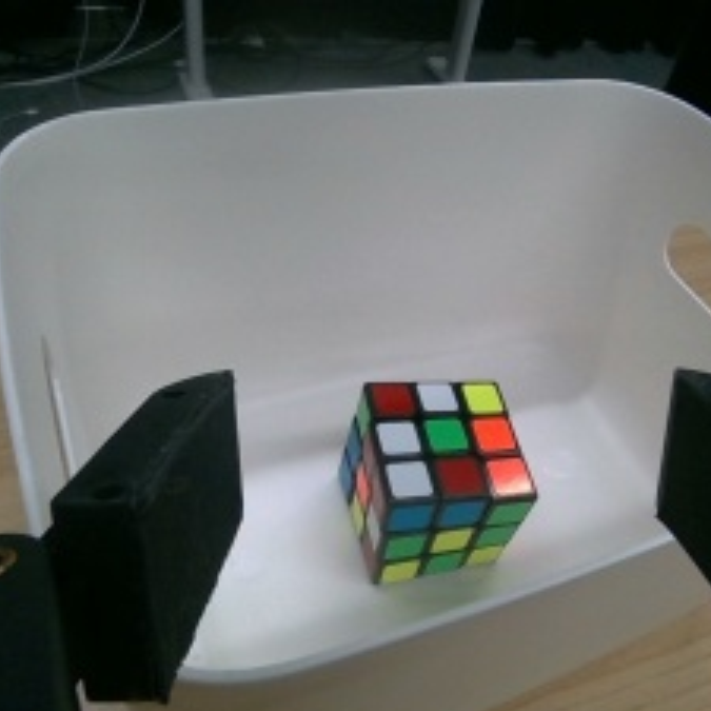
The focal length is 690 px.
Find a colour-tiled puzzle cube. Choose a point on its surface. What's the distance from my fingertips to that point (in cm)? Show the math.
Where the fingertips would meet: pixel (444, 425), depth ≈ 11.4 cm
Colour-tiled puzzle cube: pixel (434, 472), depth ≈ 24.4 cm
Forward = object depth - fingertip depth = 24.4 - 11.4 = 13.0 cm
Right of the fingertips ≈ 0.8 cm
Down from the fingertips ≈ 2.5 cm
Total distance = sqrt(forward^2 + right^2 + down^2) = sqrt(13.0^2 + 0.8^2 + 2.5^2) = 13.3 cm
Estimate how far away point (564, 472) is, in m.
0.327
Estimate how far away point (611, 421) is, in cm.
34.7
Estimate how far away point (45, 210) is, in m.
0.208
